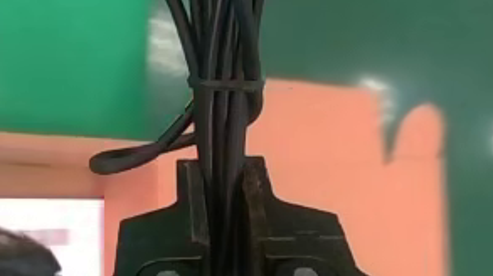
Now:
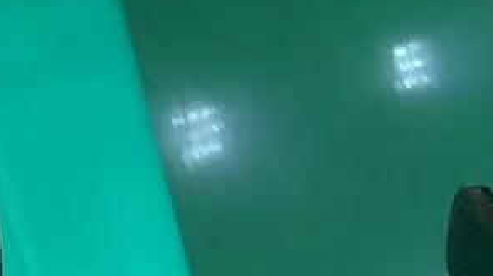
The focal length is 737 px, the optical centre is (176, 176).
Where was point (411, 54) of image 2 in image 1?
out of view
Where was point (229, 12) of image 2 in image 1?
out of view
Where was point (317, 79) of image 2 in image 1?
out of view
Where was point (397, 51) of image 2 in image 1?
out of view
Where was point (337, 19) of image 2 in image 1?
out of view
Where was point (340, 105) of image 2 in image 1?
out of view
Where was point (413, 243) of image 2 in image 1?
out of view
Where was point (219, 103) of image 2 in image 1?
out of view
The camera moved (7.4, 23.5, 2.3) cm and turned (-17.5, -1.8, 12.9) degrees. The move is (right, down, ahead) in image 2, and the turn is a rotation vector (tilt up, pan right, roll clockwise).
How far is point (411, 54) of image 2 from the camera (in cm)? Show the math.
In image 1: out of view, so can't triangulate
Estimated depth ~ 50.1 cm
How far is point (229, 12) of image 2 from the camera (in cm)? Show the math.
In image 1: out of view, so can't triangulate
Estimated depth ~ 44.9 cm
